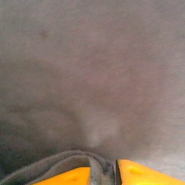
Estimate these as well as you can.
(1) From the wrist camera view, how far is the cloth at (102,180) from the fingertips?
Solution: roughly 0.003m
